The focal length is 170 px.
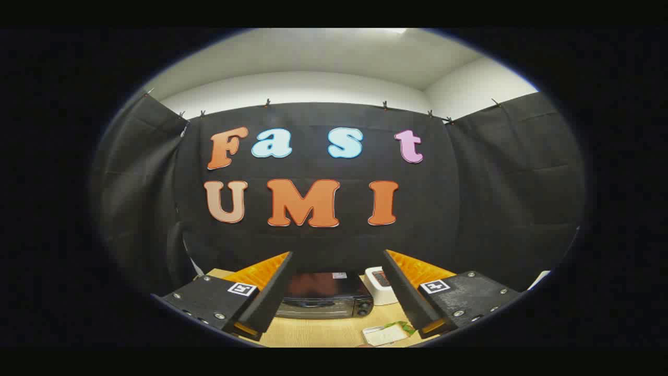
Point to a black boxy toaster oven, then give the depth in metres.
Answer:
(326,300), 0.402 metres

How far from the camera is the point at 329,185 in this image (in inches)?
31.98

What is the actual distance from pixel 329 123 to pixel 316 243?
2.306 feet

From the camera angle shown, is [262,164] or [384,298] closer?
[384,298]

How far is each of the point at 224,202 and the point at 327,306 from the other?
0.743 metres

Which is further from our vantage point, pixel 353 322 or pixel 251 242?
pixel 251 242

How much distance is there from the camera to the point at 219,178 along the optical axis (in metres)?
0.741

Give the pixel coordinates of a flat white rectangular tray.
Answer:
[380, 335]

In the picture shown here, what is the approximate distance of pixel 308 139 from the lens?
31.50 inches

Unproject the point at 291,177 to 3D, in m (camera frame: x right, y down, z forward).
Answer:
(-0.222, -0.097, 0.791)

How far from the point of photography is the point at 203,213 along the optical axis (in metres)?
0.724

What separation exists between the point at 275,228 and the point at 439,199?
952 millimetres

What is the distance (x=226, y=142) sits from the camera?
0.742 m

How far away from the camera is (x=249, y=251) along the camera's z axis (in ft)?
2.517

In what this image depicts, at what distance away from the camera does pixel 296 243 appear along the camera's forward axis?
0.801 meters

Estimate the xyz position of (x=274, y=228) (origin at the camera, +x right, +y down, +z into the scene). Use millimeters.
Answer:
(-316, 189, 786)

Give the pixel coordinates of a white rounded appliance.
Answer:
[380,286]

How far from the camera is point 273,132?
778 mm

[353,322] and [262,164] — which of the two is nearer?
[353,322]

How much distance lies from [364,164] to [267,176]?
0.487m
